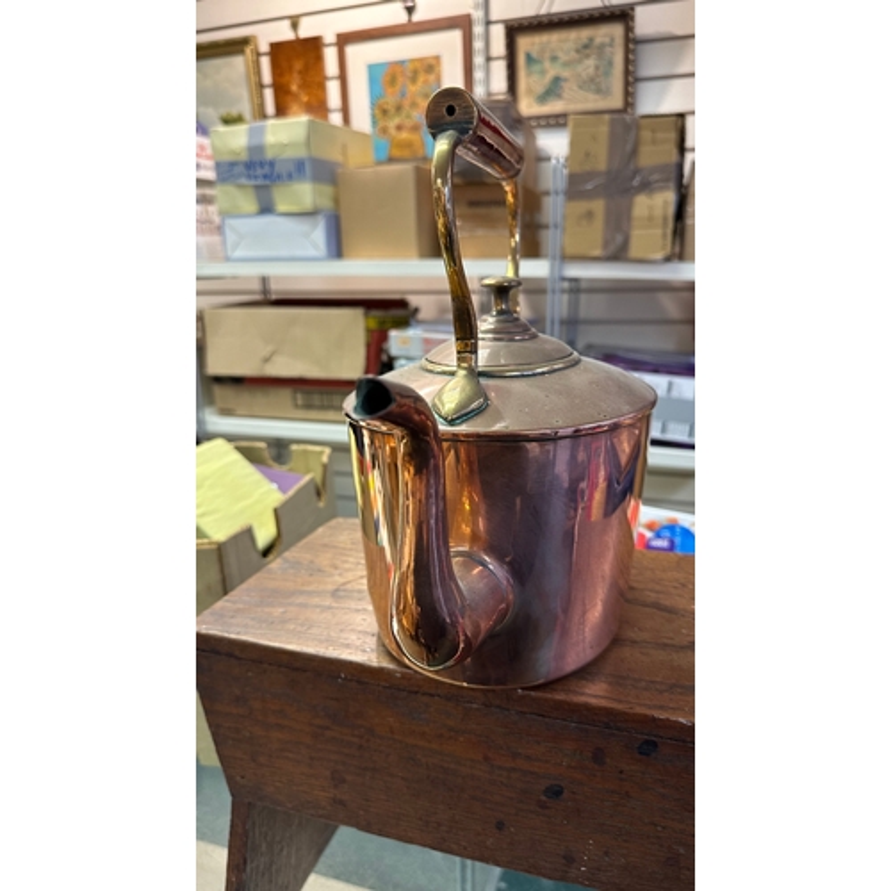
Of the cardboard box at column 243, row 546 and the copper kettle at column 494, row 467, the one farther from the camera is the cardboard box.
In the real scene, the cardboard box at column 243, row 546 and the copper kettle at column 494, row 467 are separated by 38.0 cm, point to point.
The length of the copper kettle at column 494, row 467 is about 29.4 cm.
